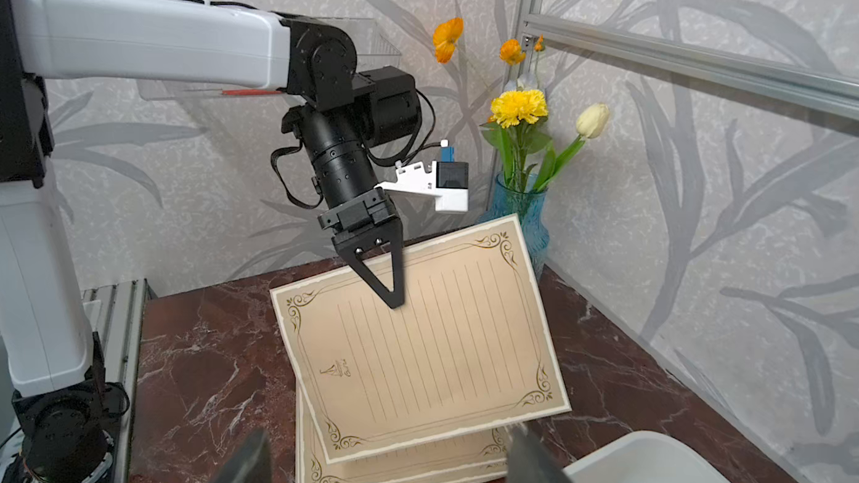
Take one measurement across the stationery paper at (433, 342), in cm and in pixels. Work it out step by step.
Real span ≈ 25.1 cm
Opposite edges: (298, 381), (542, 312)
Span in the image = sqrt((542 - 298)^2 + (381 - 312)^2) = 254 px
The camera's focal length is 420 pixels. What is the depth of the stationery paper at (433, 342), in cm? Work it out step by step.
Distance from the camera = focal length * real span / span in the image = 420 * 25.1 / 254 = 41.5 cm
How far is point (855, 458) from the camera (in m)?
0.461
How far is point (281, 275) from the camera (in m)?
0.750
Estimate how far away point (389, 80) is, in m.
0.427
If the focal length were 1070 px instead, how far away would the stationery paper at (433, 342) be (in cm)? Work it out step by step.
Distance from the camera = focal length * real span / span in the image = 1070 * 25.1 / 254 = 105.7 cm
